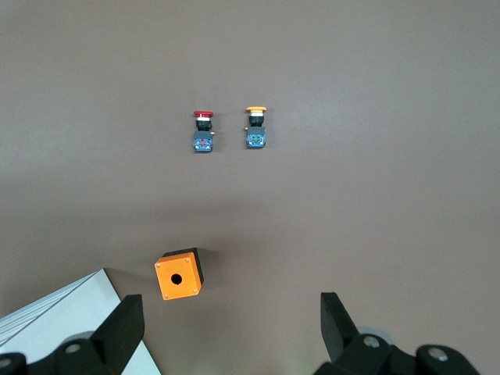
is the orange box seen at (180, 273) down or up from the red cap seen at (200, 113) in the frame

down

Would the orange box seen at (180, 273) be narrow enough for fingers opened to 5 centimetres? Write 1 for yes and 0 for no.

0

